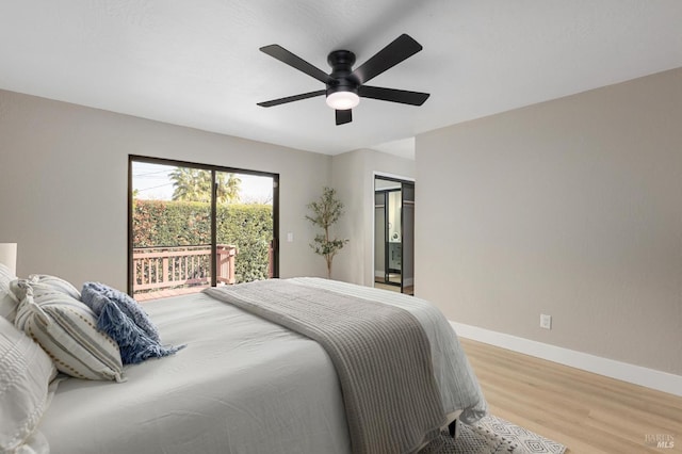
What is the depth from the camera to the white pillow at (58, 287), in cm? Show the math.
Edges: (29, 276), (80, 294)
Real size across the view ≈ 25.3 cm
Apparent size = √((80 - 29)² + (294 - 276)²) = 54 px
Focal length ≈ 320 px
Depth = focal length × real size / apparent size = 320 × 25.3 / 54 = 149.9 cm
